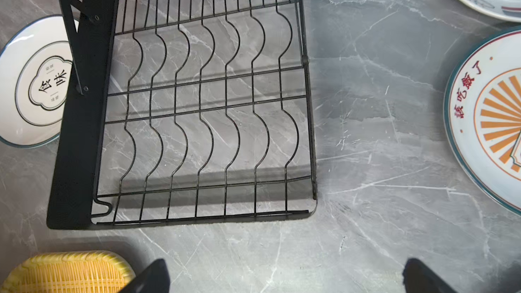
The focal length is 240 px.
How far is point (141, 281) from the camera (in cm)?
7.8
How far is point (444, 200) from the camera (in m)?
0.265
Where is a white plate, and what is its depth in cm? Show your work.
Position in the image: (26, 89)
Edges: (15, 146), (41, 18)
Size in the image = sqrt((41 - 15)**2 + (146 - 18)**2) = 131 px
Physical size ~ 19.4 cm
Distance = focal length * physical size / size in the image = 240 * 19.4 / 131 = 35.5 cm
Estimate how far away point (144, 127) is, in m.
0.341
